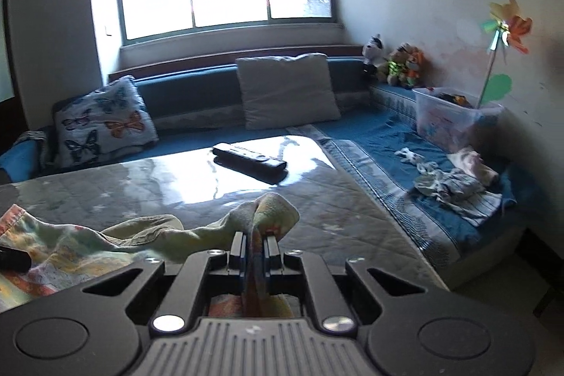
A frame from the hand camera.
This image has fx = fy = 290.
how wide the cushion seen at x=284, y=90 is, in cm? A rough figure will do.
~58 centimeters

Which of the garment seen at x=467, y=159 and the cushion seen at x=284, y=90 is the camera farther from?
the cushion

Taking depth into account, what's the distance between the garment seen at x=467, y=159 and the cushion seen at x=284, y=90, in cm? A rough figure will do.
~117 centimeters

